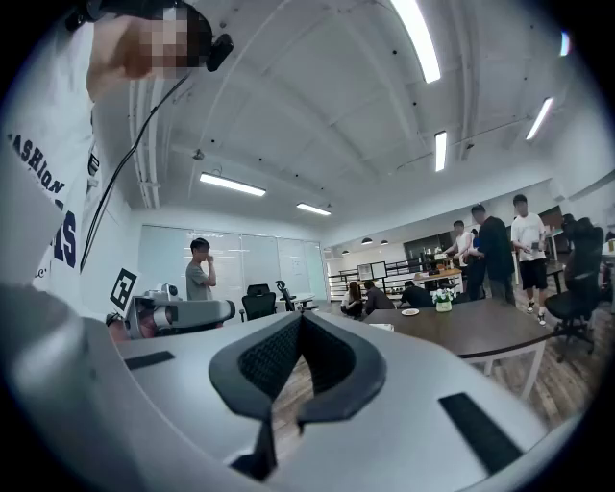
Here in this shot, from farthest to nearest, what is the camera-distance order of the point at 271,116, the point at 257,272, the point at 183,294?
the point at 257,272 → the point at 183,294 → the point at 271,116

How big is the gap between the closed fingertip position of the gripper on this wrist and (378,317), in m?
1.378

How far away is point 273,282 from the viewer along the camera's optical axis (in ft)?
12.298

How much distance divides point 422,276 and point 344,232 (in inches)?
115.50

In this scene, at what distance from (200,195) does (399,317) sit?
421.5cm

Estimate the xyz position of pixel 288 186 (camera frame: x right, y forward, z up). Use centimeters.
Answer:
(-46.2, 376.0, 151.9)

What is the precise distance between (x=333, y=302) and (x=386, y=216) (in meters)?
3.544

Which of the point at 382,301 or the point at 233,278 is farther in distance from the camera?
the point at 233,278

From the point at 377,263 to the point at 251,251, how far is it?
331.7cm

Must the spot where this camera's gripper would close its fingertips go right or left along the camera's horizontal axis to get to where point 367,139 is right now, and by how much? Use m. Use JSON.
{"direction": "right", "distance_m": 1.306}

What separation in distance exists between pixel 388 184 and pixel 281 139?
11.219ft

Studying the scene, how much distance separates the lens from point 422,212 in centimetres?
333.1

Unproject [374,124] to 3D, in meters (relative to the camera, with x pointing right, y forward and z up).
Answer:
(1.299, 2.158, 2.259)

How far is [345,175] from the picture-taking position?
12.245 feet

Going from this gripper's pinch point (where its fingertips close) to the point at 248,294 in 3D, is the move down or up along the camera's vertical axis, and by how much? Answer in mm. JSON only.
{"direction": "down", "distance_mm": 715}

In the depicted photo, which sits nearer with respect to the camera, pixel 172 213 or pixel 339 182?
pixel 172 213

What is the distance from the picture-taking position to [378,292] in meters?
2.570

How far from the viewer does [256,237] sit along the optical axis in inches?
147.12

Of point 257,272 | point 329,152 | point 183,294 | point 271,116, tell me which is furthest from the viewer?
point 257,272

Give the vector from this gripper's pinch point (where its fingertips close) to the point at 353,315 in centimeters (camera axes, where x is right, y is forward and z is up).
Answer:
(113.1, 305.6, -167.5)

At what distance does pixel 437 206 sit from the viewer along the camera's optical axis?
3032 millimetres

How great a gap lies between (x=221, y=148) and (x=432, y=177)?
524.1cm

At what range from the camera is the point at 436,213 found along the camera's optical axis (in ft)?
10.012

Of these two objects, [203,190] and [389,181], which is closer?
[203,190]

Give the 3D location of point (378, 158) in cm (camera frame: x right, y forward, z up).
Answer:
(178.1, 307.4, 210.1)

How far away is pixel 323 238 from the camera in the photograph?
18.548 ft

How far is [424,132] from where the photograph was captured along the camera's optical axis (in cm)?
208.2
